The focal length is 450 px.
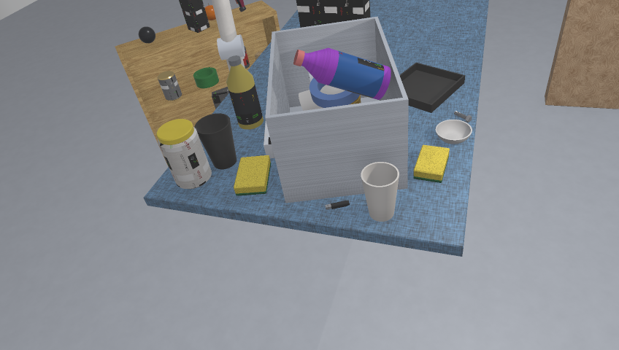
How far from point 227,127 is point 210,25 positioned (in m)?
1.074

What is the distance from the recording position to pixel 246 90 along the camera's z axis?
3.676 feet

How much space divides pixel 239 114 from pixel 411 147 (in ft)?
1.459

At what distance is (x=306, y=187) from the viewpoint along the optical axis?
0.938 m

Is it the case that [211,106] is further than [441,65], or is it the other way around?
[211,106]

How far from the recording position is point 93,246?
6.804 ft

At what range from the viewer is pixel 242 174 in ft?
3.333

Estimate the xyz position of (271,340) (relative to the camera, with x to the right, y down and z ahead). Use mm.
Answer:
(-136, 588, 1603)

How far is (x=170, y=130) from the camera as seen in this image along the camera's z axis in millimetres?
975

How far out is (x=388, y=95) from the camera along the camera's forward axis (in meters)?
1.003

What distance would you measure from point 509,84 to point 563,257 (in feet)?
4.094

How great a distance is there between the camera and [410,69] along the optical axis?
1.277m

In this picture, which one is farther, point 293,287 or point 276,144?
point 293,287

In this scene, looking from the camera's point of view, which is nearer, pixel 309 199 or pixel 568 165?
pixel 309 199

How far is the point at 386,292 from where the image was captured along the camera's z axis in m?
1.686

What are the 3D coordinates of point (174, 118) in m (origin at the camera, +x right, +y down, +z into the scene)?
(-0.656, -0.276, 2.194)

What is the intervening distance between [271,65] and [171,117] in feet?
4.413
